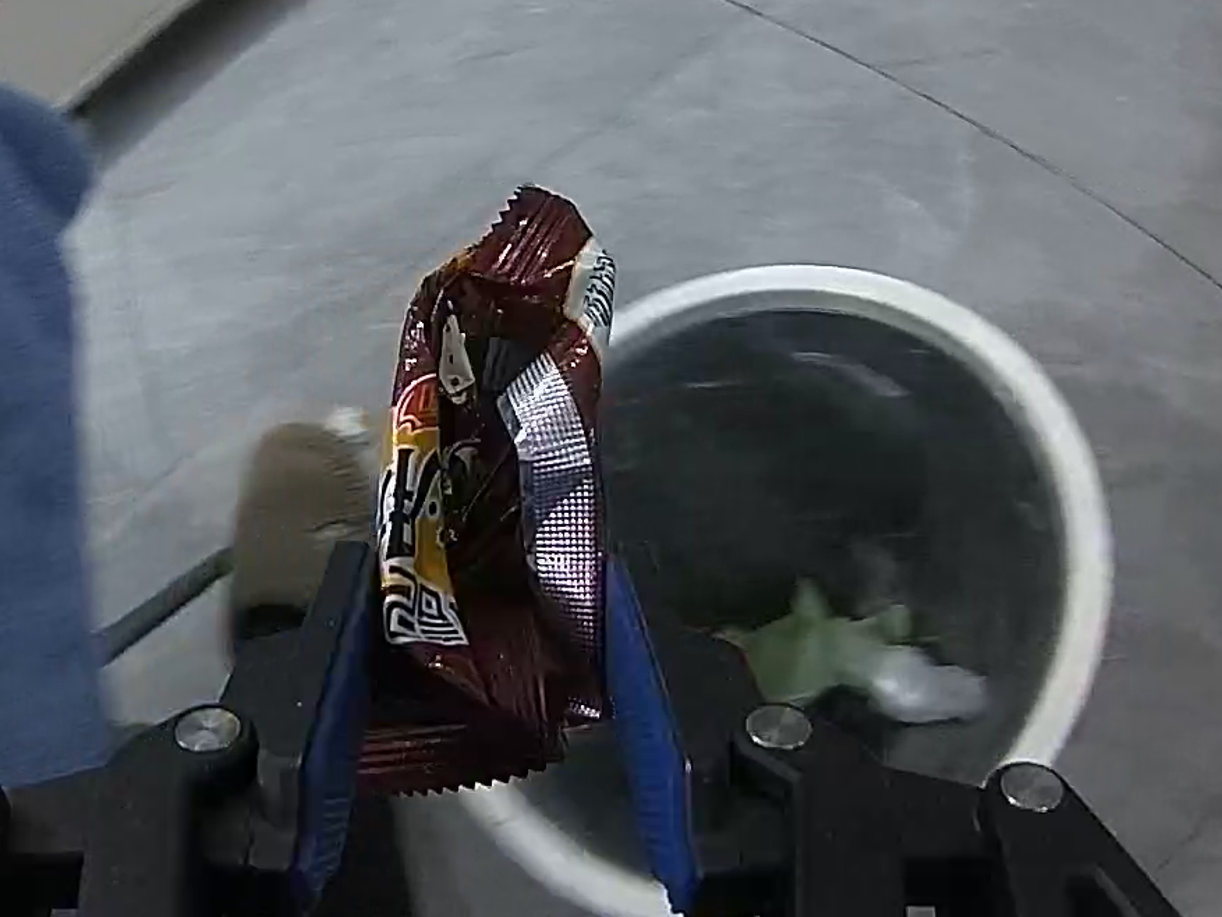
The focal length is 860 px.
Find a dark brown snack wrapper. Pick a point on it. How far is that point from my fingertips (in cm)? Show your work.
Where the fingertips would meet: pixel (498, 586), depth ≈ 12.9 cm
Dark brown snack wrapper: pixel (491, 498), depth ≈ 12.1 cm
Forward = object depth − fingertip depth = 12.1 − 12.9 = -0.8 cm
Right of the fingertips ≈ -0.1 cm
Down from the fingertips ≈ -1.6 cm
Distance = √(forward² + right² + down²) = √((-0.8)² + (-0.1)² + (-1.6)²) = 1.8 cm
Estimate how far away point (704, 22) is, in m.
0.88
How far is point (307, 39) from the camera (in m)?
1.32
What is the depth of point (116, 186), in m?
1.36
